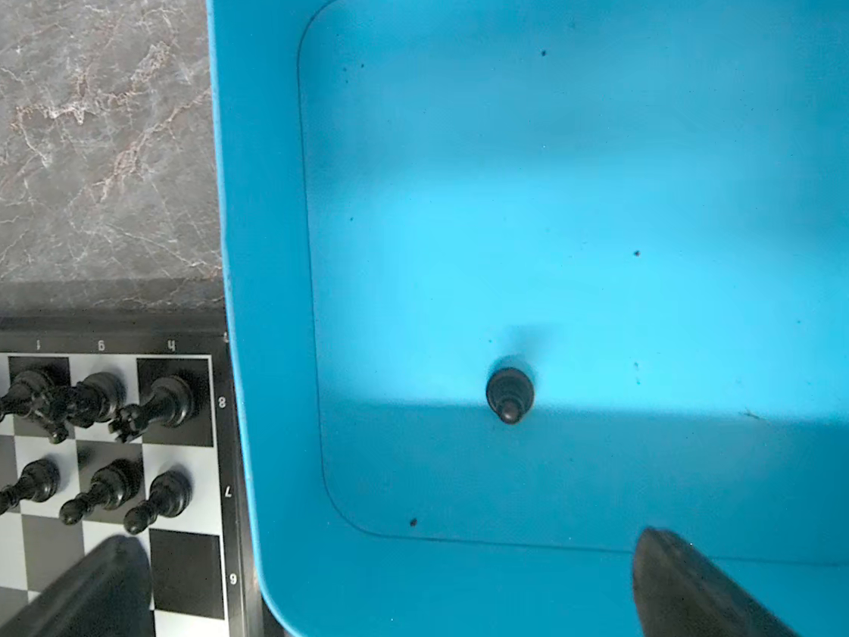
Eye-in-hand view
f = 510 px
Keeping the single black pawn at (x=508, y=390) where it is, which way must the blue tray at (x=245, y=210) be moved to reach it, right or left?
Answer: right
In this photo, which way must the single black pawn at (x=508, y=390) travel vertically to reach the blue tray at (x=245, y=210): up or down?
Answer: up
